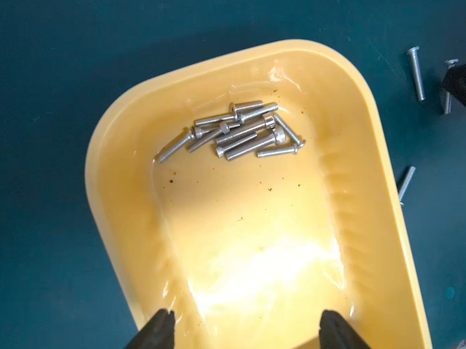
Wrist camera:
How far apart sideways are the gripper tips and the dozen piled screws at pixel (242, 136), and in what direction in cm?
With respect to the gripper tips, the lateral displacement of the dozen piled screws at pixel (242, 136) is 0.4 centimeters to the left.

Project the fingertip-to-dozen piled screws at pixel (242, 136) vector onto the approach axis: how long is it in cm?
Ignoring sideways offset, the dozen piled screws at pixel (242, 136) are ahead of the fingertips along the approach axis by 11.9 centimeters.

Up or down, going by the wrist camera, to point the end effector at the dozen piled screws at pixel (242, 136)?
Judging by the wrist camera, the tool tip reaches alignment with the dozen piled screws at pixel (242, 136) by moving up.

